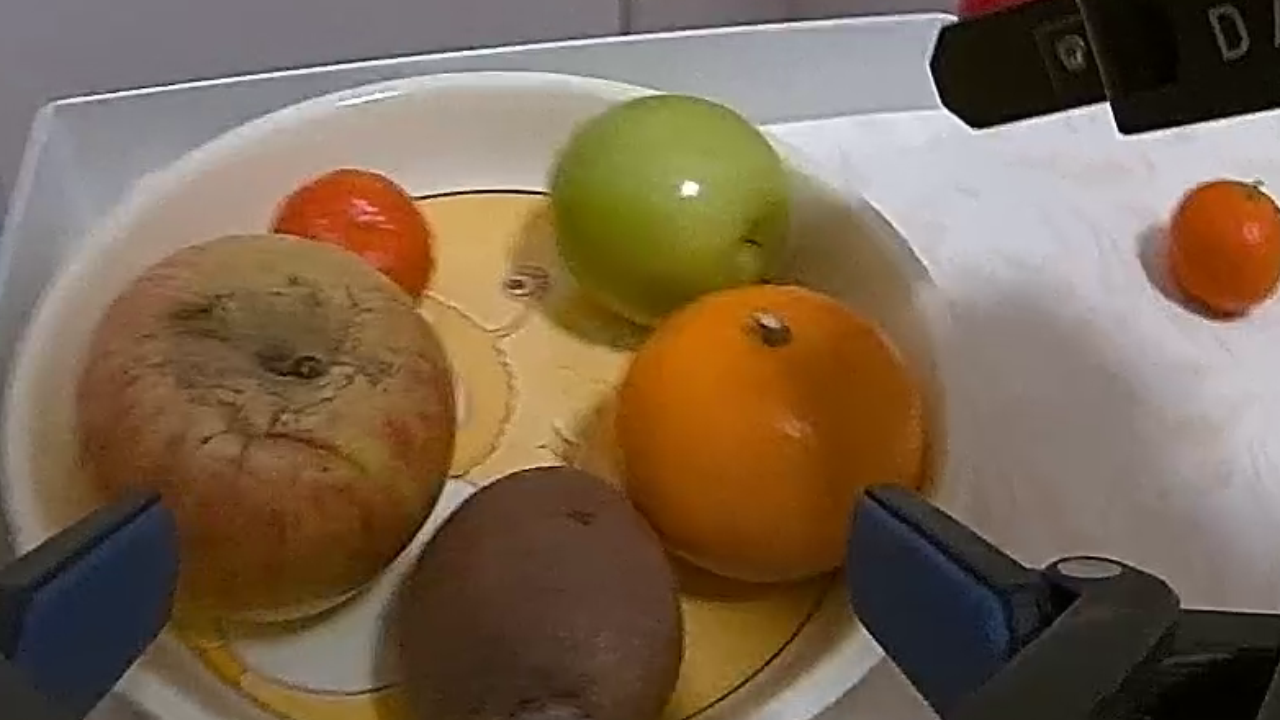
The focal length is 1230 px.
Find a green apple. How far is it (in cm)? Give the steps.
Location: (670, 198)
Endpoints: (558, 240), (780, 160)
Apparent size = sqrt((780 - 558)^2 + (240 - 160)^2) = 236 px
Physical size: about 5.4 cm
Depth = focal length * physical size / apparent size = 1230 * 5.4 / 236 = 28.1 cm
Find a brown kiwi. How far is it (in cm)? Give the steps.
Location: (542, 612)
Endpoints: (398, 636), (678, 603)
Apparent size = sqrt((678 - 398)^2 + (636 - 603)^2) = 282 px
Physical size: about 4.7 cm
Depth = focal length * physical size / apparent size = 1230 * 4.7 / 282 = 20.5 cm
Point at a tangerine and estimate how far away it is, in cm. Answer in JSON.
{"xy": [770, 406], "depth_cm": 21.2}
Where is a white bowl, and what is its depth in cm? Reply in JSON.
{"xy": [488, 125], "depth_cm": 32.1}
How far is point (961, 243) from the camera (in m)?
0.32
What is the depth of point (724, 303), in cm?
22.9
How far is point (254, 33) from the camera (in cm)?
129.7
